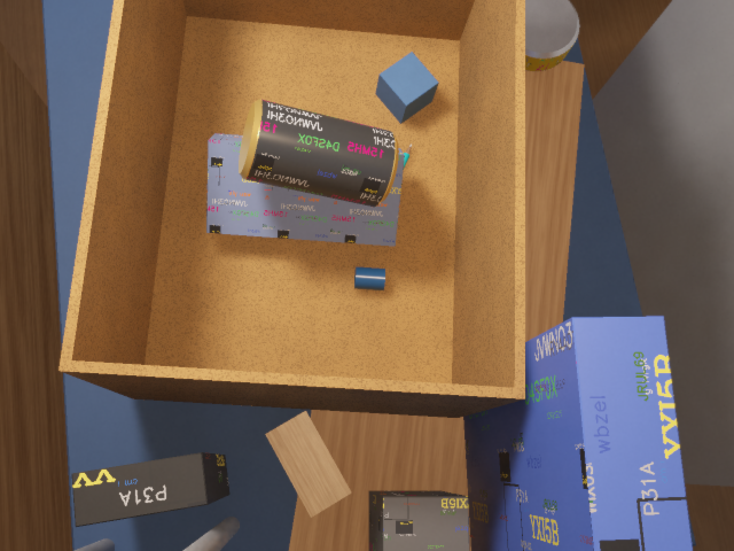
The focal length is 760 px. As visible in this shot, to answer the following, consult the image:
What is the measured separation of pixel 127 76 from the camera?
567 millimetres

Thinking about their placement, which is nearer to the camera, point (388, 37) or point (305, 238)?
point (305, 238)

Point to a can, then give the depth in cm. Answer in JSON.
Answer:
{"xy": [318, 154], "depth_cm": 60.1}

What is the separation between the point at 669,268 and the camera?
52.41 inches

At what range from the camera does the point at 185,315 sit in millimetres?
709

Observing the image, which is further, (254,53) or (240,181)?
(254,53)

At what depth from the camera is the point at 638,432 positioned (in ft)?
1.358

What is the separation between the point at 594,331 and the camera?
0.425m

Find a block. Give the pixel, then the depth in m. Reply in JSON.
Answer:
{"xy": [309, 464], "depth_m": 0.646}

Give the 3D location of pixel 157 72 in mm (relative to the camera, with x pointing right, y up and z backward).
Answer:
(-184, 178, -666)

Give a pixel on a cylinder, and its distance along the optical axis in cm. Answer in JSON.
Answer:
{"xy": [369, 278], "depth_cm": 71.2}

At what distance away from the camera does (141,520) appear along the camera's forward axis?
666 millimetres

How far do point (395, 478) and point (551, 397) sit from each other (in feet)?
0.884

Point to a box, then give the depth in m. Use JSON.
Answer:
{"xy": [149, 488], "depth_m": 0.513}

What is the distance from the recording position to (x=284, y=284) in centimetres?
72.5

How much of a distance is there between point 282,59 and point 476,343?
36.6cm

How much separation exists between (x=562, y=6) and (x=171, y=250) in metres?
0.470

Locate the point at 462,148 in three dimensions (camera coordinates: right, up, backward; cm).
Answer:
(9.4, 12.4, -74.3)

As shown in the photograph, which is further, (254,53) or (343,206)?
(254,53)

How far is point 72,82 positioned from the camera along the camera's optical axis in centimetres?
75.9

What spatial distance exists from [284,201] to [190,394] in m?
0.195
